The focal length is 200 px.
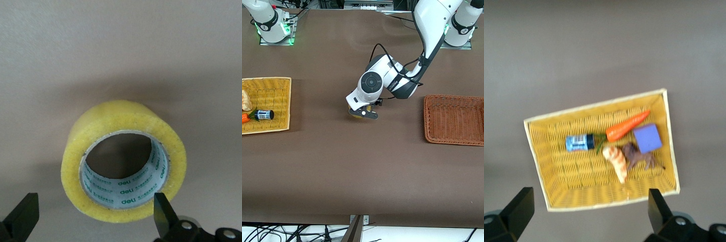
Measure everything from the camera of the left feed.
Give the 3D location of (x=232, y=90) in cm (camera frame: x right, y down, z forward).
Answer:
(11.6, -3.2, 21.1)

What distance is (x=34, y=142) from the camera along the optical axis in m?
0.195

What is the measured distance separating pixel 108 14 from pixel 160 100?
9.2cm

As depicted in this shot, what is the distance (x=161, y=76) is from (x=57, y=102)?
105mm

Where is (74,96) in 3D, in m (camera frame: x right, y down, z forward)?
(-0.045, -0.024, 0.187)

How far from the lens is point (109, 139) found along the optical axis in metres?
0.199

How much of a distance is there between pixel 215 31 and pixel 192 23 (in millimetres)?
25

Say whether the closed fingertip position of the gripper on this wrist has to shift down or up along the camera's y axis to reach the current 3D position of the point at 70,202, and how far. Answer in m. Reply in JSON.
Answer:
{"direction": "down", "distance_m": 0.031}

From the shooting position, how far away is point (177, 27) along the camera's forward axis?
18.2 cm

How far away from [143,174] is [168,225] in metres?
0.092

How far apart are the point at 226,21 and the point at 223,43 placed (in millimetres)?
19

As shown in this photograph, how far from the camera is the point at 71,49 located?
17.4cm

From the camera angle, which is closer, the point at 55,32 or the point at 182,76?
the point at 55,32

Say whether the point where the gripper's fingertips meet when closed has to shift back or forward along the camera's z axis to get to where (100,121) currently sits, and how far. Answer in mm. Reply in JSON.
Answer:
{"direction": "back", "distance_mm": 21}

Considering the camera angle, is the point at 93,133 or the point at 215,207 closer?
the point at 93,133

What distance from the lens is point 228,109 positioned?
8.54 inches

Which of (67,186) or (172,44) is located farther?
(172,44)

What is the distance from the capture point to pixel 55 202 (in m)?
0.221

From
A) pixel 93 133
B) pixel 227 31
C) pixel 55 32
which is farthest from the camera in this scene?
pixel 227 31

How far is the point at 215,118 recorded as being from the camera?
218mm

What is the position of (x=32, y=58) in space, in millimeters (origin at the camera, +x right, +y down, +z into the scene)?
(-79, -56, 171)

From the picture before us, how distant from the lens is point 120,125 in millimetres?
144

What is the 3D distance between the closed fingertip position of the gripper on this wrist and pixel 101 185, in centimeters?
3.3

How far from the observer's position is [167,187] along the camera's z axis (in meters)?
0.173

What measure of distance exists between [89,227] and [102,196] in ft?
0.295

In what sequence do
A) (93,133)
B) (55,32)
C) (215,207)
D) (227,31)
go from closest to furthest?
(93,133) → (55,32) → (227,31) → (215,207)

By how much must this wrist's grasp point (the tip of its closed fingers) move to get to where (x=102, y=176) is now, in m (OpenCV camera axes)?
(0.000, -0.004, 0.048)
